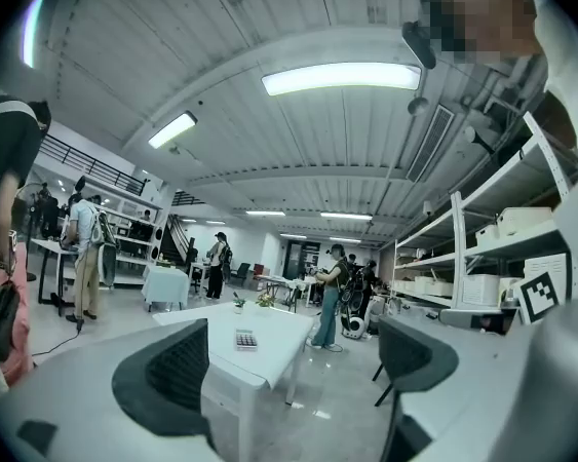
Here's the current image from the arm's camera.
For this image, is the table @ 277,359 less than 0.3 metres away from the camera? Return JSON.

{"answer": false}

Range to the spot at 312,225 (m)? Return JSON.

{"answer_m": 5.16}

